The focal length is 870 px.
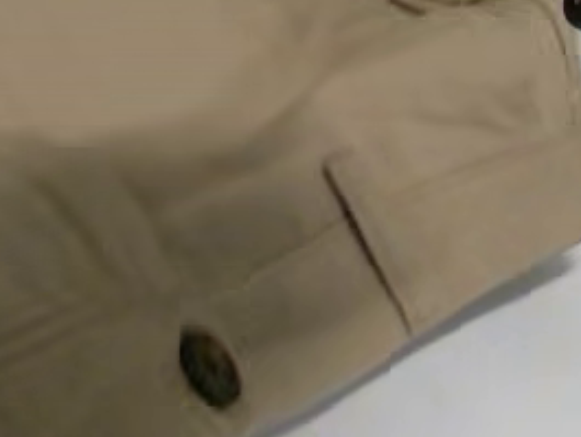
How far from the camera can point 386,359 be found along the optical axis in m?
0.270

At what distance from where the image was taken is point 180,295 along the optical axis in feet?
0.764

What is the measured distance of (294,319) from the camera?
0.833 ft

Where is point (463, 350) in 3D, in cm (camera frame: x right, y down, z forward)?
(6.2, 4.8, 31.6)

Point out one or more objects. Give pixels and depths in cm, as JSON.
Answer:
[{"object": "waistband", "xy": [272, 295], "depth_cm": 25.2}]

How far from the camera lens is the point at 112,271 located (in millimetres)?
220

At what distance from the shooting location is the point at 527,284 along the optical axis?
375mm

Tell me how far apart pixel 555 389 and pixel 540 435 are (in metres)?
0.030

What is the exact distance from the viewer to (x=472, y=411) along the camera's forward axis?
298mm

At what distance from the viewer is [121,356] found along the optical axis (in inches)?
8.34

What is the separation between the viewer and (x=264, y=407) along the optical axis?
0.234 metres

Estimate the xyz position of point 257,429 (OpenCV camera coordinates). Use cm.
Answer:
(-0.9, 5.6, 23.2)
